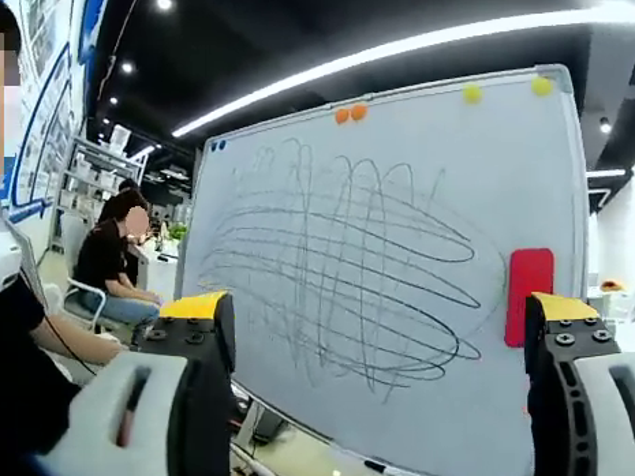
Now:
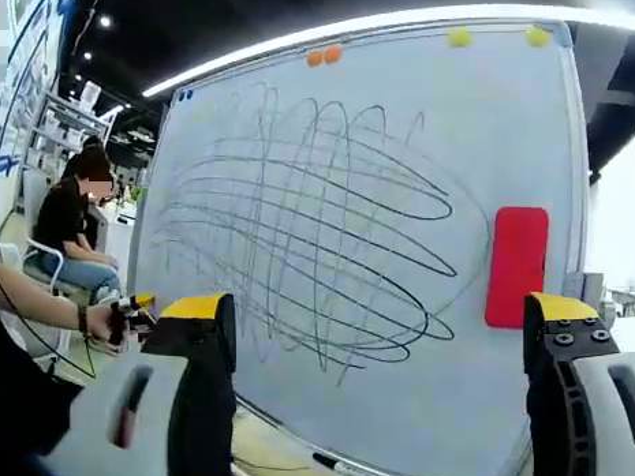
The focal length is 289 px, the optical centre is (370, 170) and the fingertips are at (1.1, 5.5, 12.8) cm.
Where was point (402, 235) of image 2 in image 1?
[433, 276]
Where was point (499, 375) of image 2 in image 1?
[518, 387]
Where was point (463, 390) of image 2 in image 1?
[491, 402]
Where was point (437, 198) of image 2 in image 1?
[461, 244]
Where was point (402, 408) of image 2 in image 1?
[440, 419]
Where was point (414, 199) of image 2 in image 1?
[442, 245]
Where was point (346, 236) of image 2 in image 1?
[386, 279]
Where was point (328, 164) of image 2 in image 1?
[365, 217]
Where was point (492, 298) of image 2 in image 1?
[510, 324]
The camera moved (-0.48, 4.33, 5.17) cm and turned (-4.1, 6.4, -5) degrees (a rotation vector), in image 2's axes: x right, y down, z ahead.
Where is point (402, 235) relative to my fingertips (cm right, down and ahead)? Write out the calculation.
Match in image 1: (433, 276)
Lens distortion: too large to triangulate
Depth: about 29.5 cm
Right of the camera: about 3.3 cm
Down from the camera: about 6.8 cm
Offset = (right, down, depth) - fingertips = (3.3, 6.8, 29.5) - (1.1, 5.5, 12.8) = (2.2, 1.3, 16.7) cm
Between the fingers? no
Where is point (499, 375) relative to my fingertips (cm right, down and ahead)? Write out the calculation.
Match in image 1: (518, 387)
Lens distortion: too large to triangulate
Depth: about 21.5 cm
Right of the camera: about 13.0 cm
Down from the camera: about 20.8 cm
Offset = (right, down, depth) - fingertips = (13.0, 20.8, 21.5) - (1.1, 5.5, 12.8) = (11.9, 15.3, 8.7) cm
Between the fingers? no
